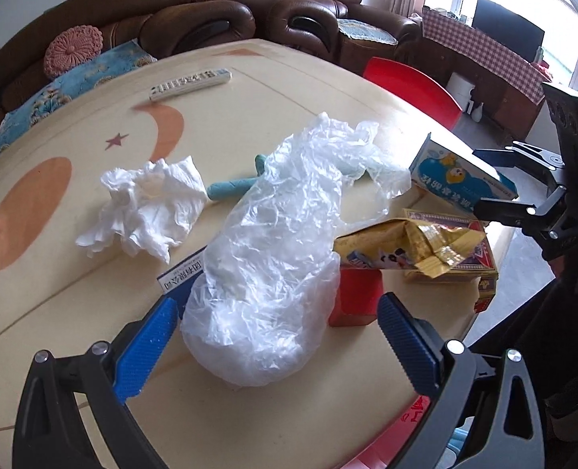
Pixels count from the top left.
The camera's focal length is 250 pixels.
> Say which is more distant from the camera: the teal roll @ (231, 187) or the remote @ (191, 84). Answer in a sentence.
The farther one is the remote.
> The crumpled white tissue @ (151, 207) — depth? Use centimeters. Answer in a sentence.
Its depth is about 15.3 centimeters.
> Would you say the cream table @ (79, 291) or the long blue carton @ (458, 179) is farther from the camera? Answer in a sentence.
I'd go with the long blue carton.
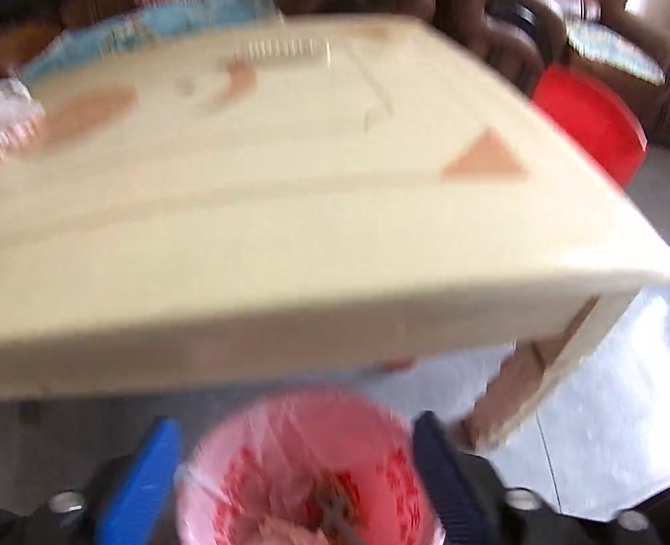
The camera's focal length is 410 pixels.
> Say which is more distant from the camera: the surface at (248, 172) or the surface at (412, 119). Answer in a sentence.
The farther one is the surface at (412, 119).
> The surface at (333, 84) — depth? Use centimeters. Answer in a sentence.
Its depth is about 48.8 centimeters.
> Would you say the surface at (466, 298) or the surface at (611, 462) is farther from the camera? Answer in a sentence.
I'd go with the surface at (611, 462).
